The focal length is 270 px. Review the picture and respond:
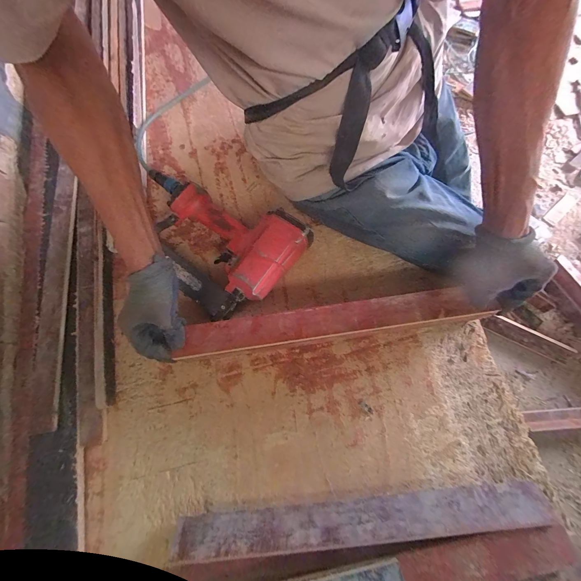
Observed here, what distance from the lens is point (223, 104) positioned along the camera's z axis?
63.7cm

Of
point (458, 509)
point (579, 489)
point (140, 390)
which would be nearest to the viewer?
point (458, 509)

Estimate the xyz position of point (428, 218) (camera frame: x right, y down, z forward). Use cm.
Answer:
(22.9, -12.0, 44.5)

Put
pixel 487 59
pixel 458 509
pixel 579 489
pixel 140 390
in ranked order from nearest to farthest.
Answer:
1. pixel 487 59
2. pixel 458 509
3. pixel 140 390
4. pixel 579 489

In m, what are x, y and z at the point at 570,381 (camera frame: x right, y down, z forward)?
(1.175, 0.381, 1.123)

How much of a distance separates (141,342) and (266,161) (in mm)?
332

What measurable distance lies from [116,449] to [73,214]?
17.43 inches

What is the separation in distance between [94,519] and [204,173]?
62.2cm

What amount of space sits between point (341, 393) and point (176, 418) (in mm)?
270

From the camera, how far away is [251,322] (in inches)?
16.36

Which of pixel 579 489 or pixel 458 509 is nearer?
pixel 458 509

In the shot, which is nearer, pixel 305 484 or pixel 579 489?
pixel 305 484

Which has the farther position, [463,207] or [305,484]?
[463,207]

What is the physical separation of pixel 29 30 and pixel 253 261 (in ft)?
1.009

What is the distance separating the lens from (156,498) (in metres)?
0.397

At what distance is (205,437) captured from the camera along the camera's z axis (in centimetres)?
41.8

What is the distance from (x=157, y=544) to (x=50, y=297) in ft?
1.378

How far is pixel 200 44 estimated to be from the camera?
0.274 metres

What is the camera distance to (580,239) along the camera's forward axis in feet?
4.245

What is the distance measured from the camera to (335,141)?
1.243 feet

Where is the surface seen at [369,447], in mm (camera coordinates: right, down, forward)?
(123, 243, 415)

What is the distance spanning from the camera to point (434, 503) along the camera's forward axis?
0.377 m

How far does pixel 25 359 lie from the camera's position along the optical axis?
0.462 meters
